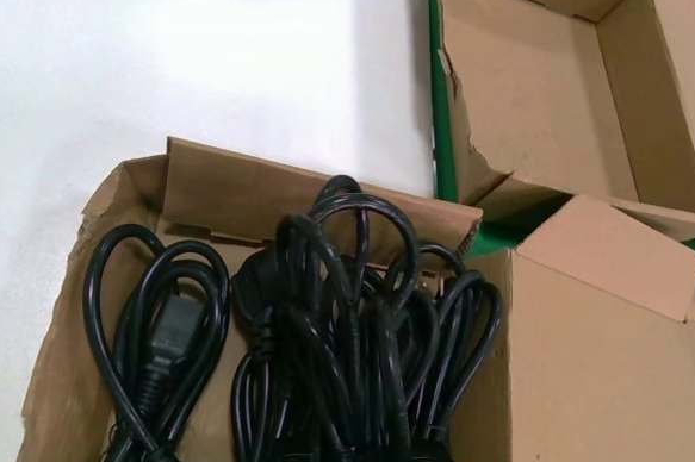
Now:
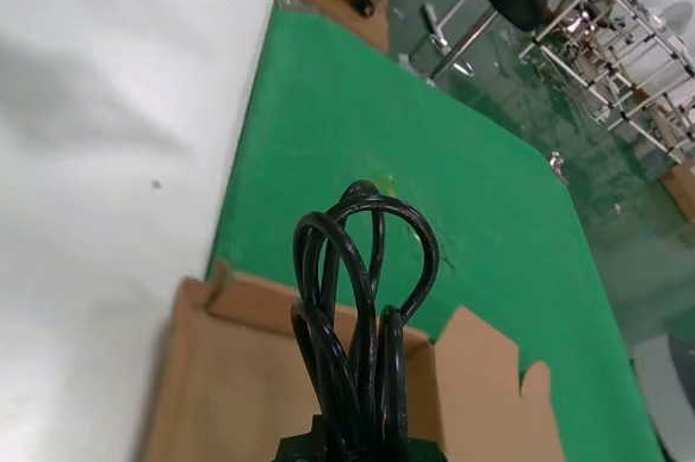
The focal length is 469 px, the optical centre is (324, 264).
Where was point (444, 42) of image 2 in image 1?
out of view
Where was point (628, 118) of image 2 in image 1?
out of view
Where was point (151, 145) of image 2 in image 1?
out of view
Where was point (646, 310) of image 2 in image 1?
out of view
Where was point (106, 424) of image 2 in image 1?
[389, 44]
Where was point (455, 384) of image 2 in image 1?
[672, 15]
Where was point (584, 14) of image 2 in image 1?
out of view
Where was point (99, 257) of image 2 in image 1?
out of view
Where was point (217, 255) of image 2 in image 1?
out of view
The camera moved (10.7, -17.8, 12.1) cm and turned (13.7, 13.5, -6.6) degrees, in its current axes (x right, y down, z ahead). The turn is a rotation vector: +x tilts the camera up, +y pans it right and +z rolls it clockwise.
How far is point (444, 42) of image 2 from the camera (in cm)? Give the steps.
In image 1: out of view, so can't triangulate
Depth: about 325.6 cm
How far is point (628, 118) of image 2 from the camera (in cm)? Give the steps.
In image 1: out of view, so can't triangulate
Depth: about 443.7 cm
